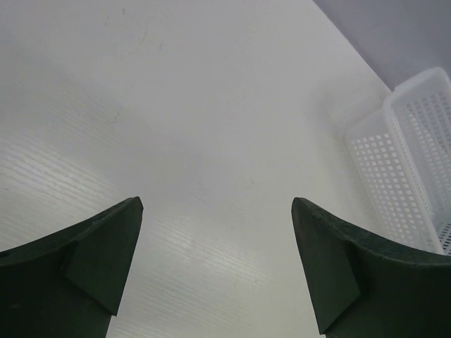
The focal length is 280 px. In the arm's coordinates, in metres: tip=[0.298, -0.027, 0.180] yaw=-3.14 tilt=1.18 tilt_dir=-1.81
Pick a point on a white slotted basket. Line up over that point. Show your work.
White slotted basket: pixel (399, 146)
Spot straight below the gripper: (140, 219)
Gap right in the image ≈ 0.330 m
Gap up in the image ≈ 0.106 m
Image right, in the arm's axes = (cos(yaw), sin(yaw)) = (cos(-3.14), sin(-3.14)) = (-1.000, -0.002)
Image up, in the arm's axes = (-sin(yaw), cos(yaw)) = (0.002, -1.000)
Move = gap right * image right + gap up * image up = 0.330 * (-1.000, -0.002) + 0.106 * (0.002, -1.000) = (-0.330, -0.107) m
Goal = tip + move = (0.298, -0.027) + (-0.330, -0.107) = (-0.032, -0.134) m
Length of the move = sqrt((-0.330)^2 + (-0.107)^2) = 0.347 m
Lined up to begin with (within 0.02 m)? 0.347 >= 0.02, so no
